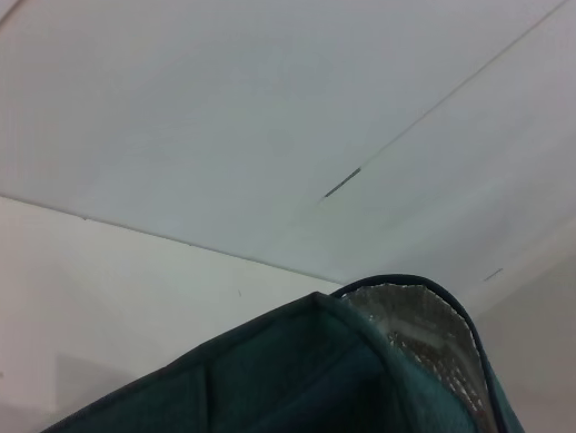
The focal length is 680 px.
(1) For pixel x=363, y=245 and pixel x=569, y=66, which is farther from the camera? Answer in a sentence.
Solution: Of pixel x=363, y=245 and pixel x=569, y=66, the more remote from the camera is pixel x=363, y=245.
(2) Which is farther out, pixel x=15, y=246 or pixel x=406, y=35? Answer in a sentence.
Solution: Of pixel x=15, y=246 and pixel x=406, y=35, the more distant from the viewpoint is pixel x=406, y=35.
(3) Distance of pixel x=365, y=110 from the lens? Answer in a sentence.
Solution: The depth at pixel x=365, y=110 is 55.7 cm.
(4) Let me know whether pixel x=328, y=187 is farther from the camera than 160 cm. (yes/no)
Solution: No
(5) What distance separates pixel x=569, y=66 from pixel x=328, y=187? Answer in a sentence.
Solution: The direct distance between pixel x=569, y=66 and pixel x=328, y=187 works out to 26.4 cm.
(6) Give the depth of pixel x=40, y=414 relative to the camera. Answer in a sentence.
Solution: The z-distance from the camera to pixel x=40, y=414 is 33.7 cm.
